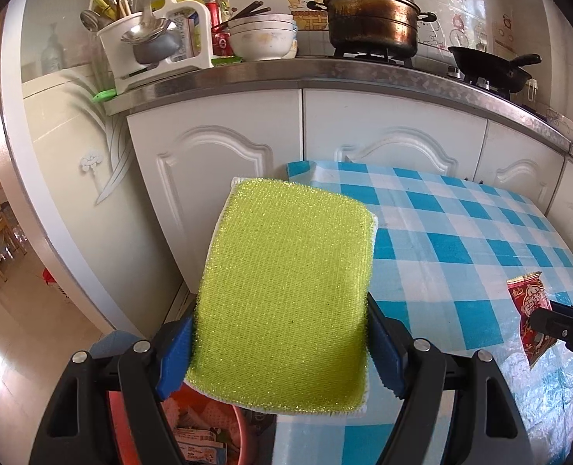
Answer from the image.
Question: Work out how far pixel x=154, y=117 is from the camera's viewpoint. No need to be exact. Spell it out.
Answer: Four hundred twenty millimetres.

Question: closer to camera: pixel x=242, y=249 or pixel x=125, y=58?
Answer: Pixel x=242, y=249.

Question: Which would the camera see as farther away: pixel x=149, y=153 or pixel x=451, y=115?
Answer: Pixel x=149, y=153.

